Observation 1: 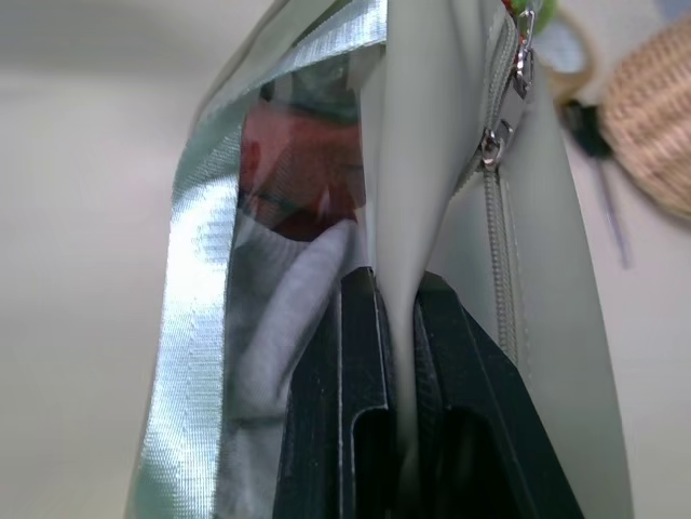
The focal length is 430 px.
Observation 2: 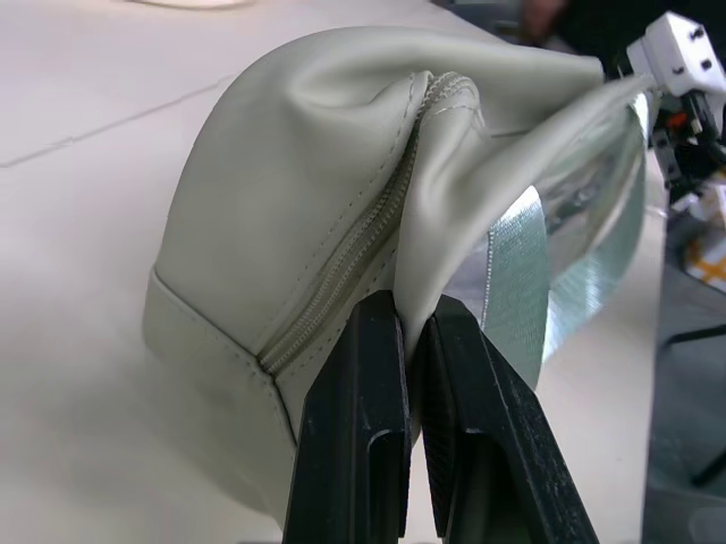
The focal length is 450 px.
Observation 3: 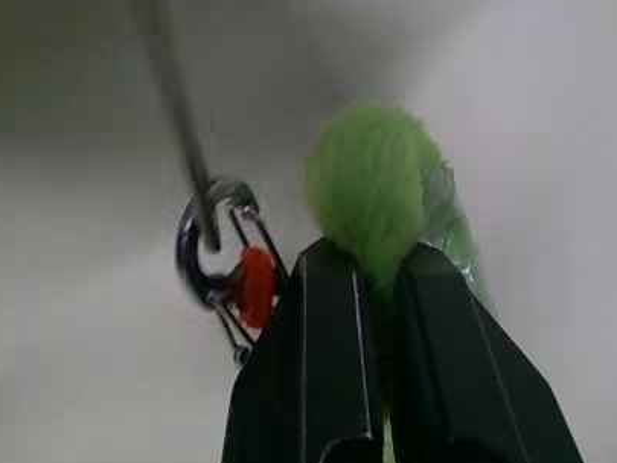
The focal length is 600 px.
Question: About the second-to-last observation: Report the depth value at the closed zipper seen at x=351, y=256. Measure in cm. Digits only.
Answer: 9.8

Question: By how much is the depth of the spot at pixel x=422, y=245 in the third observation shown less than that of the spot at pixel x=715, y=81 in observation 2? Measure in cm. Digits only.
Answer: 16.5

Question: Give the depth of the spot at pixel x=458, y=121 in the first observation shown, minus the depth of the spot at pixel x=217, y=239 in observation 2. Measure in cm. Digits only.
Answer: -2.2

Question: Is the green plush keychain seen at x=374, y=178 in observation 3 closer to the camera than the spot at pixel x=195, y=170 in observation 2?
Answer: Yep

